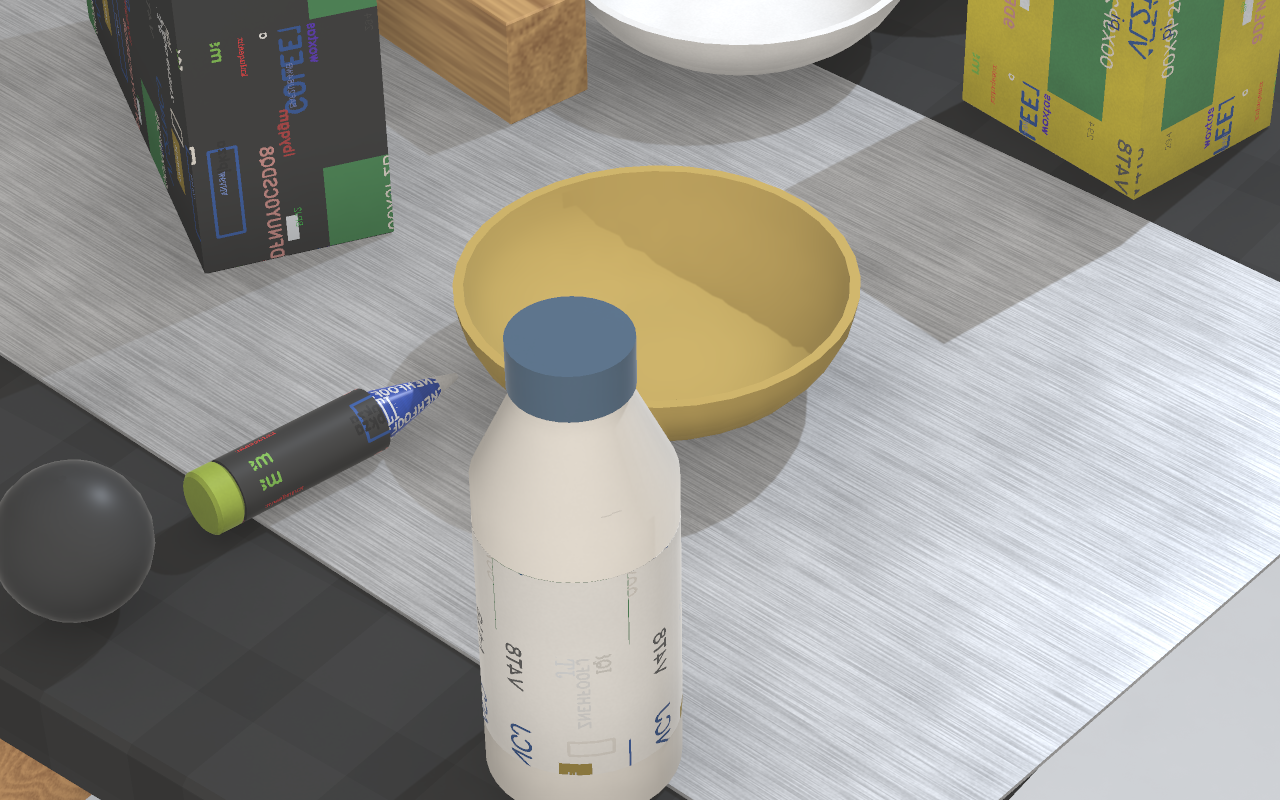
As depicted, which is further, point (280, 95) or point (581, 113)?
point (581, 113)

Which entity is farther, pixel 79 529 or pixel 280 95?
pixel 280 95

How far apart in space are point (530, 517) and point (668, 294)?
225mm

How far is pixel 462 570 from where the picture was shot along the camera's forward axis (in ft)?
2.80

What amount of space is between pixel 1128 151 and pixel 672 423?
0.657 feet

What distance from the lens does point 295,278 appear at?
95.8 centimetres

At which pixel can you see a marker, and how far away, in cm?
(304,452), 86.8 cm

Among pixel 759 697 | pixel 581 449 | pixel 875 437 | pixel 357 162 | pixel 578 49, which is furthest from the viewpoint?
pixel 578 49

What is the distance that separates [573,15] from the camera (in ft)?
3.33

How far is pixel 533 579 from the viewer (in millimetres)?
735

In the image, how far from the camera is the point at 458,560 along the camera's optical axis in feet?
2.81

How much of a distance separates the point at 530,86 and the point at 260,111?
4.53 inches

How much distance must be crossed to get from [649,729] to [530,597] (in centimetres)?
5.4

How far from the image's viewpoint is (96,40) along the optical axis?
1064 millimetres

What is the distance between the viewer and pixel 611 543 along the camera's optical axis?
728 millimetres

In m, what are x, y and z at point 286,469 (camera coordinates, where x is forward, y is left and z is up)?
(0.865, 0.095, -0.019)

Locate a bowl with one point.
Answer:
(682, 282)

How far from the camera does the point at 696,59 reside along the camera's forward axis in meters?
1.01

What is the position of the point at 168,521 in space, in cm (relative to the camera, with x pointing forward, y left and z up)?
(87.3, 12.9, -3.3)
